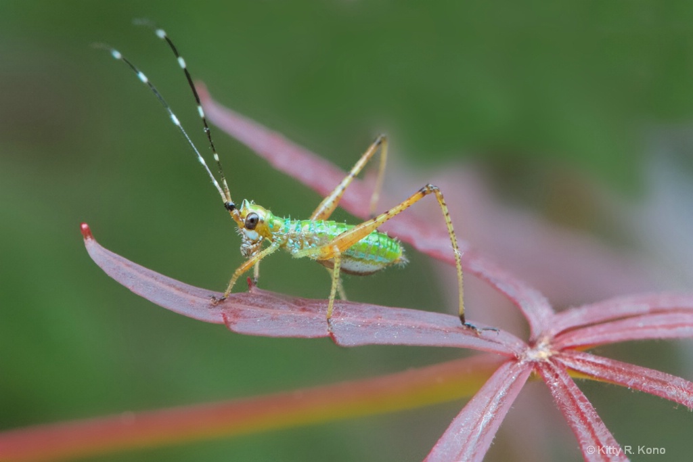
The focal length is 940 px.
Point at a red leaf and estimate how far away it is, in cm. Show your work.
Pixel: (296, 313)
Edge pixels: (92, 258), (518, 351)
Apparent span = sqrt((518 - 92)^2 + (351 - 258)^2) = 436 px
Actual span ≈ 1.4 cm
Distance = focal length * actual span / apparent span = 940 * 1.4 / 436 = 3.0 cm
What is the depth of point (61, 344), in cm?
4.1
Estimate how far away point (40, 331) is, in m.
0.04
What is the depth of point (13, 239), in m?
0.04
